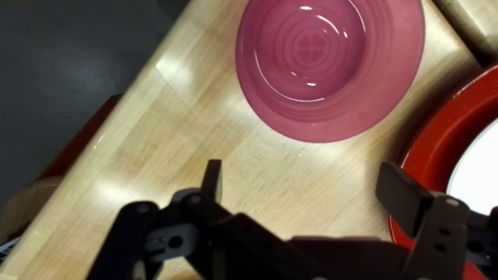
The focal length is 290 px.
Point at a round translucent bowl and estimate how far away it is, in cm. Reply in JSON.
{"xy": [324, 62], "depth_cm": 22.3}
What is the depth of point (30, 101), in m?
1.18
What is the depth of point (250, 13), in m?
0.19
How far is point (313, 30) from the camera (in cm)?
21.3
